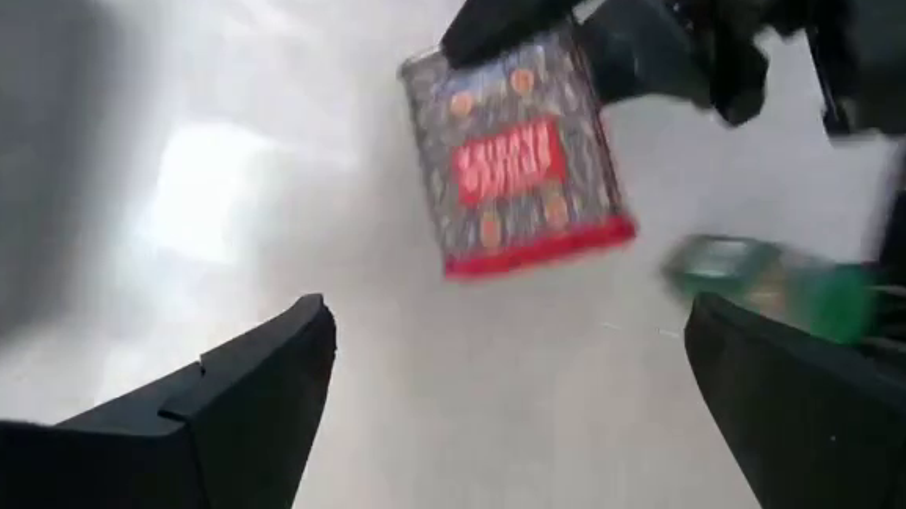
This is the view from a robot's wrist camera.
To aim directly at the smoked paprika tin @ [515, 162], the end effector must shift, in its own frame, up.
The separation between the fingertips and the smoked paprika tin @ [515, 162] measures 6.4 centimeters.
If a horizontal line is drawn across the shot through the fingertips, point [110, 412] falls below it.
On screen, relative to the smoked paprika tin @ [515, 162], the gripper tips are lower.
